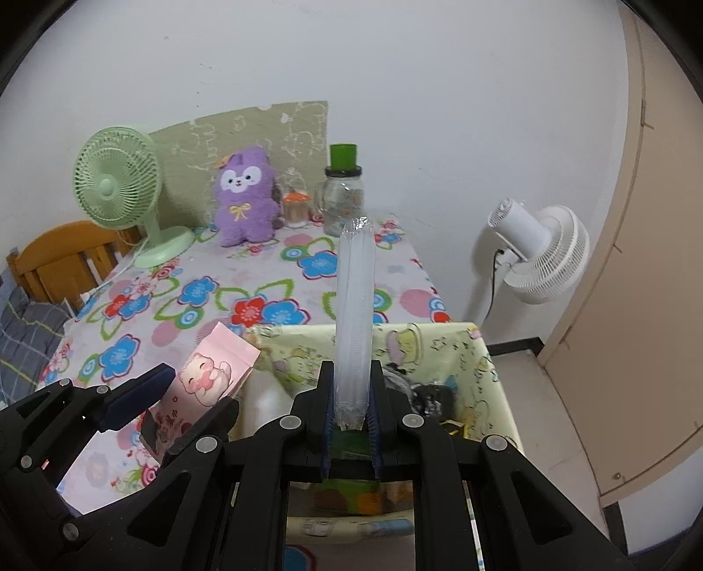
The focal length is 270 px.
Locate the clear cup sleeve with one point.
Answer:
(355, 316)

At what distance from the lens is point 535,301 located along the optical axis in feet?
1.871

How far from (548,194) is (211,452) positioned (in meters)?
0.967

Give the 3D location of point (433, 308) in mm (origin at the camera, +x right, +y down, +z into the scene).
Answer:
(123, 11, 381)

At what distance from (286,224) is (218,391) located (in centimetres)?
51.7

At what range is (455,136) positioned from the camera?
543mm

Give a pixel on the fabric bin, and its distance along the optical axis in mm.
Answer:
(474,381), 195 mm

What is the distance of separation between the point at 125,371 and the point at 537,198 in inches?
41.91

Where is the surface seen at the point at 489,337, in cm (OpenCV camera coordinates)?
(61.4, 15.8, 106.5)

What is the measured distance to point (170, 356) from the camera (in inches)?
11.88

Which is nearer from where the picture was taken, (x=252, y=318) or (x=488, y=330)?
(x=252, y=318)

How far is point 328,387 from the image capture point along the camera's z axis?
0.099 meters

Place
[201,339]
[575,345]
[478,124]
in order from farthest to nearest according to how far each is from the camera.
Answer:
[575,345] > [478,124] > [201,339]

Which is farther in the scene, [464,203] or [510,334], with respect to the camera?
[510,334]

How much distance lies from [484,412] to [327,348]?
13.5 centimetres

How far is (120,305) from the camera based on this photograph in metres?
0.379

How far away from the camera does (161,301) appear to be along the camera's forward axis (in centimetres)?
38.9

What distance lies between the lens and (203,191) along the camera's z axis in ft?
1.870

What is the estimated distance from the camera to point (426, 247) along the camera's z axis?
746 millimetres
